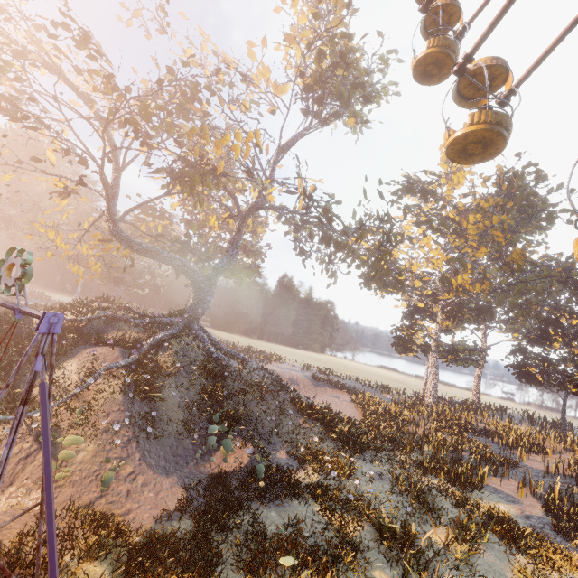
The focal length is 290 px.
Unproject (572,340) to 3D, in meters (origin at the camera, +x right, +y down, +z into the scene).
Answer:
(25.20, 4.62, 25.72)

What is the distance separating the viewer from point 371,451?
60.0 feet

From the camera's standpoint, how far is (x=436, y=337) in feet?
114

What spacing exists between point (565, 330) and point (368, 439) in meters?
23.8

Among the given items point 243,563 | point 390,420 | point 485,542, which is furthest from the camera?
point 390,420

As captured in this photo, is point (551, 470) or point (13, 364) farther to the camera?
point (551, 470)

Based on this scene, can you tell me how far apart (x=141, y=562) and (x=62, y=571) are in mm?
1920

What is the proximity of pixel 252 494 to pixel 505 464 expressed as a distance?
16297 mm

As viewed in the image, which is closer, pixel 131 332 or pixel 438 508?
pixel 438 508

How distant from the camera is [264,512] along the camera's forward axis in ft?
36.3

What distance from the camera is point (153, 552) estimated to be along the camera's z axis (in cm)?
856

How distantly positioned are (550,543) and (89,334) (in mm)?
25304

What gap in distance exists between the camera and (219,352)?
21.5m

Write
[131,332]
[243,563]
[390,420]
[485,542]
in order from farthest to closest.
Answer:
[390,420], [131,332], [485,542], [243,563]

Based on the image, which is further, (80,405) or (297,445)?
(297,445)

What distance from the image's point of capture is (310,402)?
2144 centimetres

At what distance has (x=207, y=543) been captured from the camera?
9078 mm

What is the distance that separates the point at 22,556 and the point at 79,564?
129 centimetres

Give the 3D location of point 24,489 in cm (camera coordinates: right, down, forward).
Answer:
(-894, 680, 978)

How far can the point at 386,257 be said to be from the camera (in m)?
17.8

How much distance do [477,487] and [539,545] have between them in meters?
3.69

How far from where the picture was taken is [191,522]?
10203mm

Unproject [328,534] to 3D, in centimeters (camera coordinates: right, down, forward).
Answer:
(140, 875, 1031)
